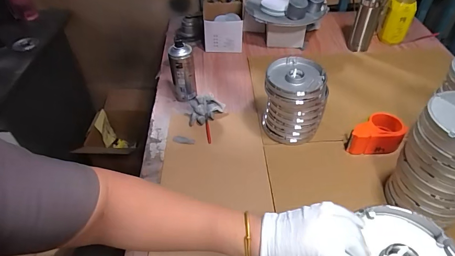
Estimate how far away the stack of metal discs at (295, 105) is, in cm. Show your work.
Edges: (295, 56), (295, 144)
True size ≈ 21.8 cm
Size in the image = 144 - 56 = 88 px
Focal length ≈ 310 px
Distance = focal length × true size / size in the image = 310 × 21.8 / 88 = 76.8 cm
